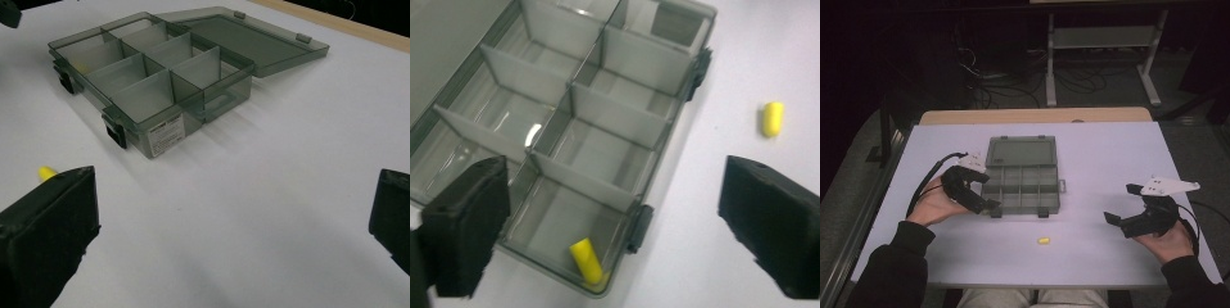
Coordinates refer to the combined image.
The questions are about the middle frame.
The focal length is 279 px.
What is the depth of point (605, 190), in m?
0.152
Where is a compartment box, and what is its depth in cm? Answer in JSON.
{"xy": [588, 116], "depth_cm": 19.2}
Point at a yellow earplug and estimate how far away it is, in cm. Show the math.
Pixel: (587, 261)
Opposite edges: (578, 268), (597, 257)
Apparent span = sqrt((597 - 578)**2 + (268 - 257)**2) = 22 px
True span ~ 1.2 cm
Depth = focal length * true span / apparent span = 279 * 1.2 / 22 = 15.2 cm
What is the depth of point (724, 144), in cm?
20.1
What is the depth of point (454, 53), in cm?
21.9
